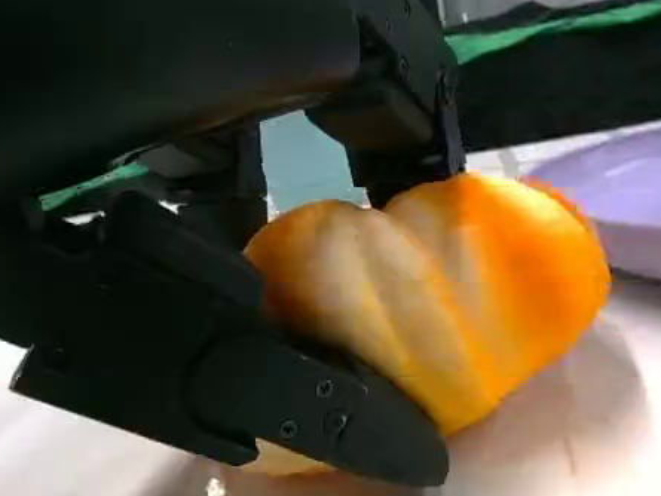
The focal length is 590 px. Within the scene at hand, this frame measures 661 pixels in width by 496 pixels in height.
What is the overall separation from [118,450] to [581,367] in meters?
0.131

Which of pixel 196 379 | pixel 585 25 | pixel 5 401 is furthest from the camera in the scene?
pixel 585 25

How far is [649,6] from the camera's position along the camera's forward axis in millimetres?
693

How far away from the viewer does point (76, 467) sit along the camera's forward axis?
168 millimetres

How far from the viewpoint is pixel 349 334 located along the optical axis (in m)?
0.111

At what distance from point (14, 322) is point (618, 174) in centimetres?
27.5

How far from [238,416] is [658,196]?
237 millimetres

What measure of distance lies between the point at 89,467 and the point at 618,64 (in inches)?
29.43

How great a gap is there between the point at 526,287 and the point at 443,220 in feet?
0.078

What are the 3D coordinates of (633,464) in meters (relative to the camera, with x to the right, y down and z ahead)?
(0.062, 0.045, 0.116)

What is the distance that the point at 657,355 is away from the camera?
150 mm

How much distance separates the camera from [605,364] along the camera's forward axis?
0.500 feet

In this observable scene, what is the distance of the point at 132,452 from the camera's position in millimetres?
169

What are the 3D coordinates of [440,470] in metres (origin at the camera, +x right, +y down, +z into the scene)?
(0.022, 0.044, 0.114)

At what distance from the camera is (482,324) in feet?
0.400

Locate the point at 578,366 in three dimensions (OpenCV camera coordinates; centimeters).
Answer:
(6.7, 3.2, 15.5)

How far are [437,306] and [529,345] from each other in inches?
1.14

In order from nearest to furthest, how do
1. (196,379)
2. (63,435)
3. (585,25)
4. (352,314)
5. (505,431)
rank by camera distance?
(196,379)
(352,314)
(505,431)
(63,435)
(585,25)

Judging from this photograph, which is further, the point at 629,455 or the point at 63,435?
the point at 63,435

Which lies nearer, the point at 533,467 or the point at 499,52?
the point at 533,467

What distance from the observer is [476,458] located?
0.428 ft

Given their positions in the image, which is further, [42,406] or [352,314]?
[42,406]

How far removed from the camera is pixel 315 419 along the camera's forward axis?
97 millimetres
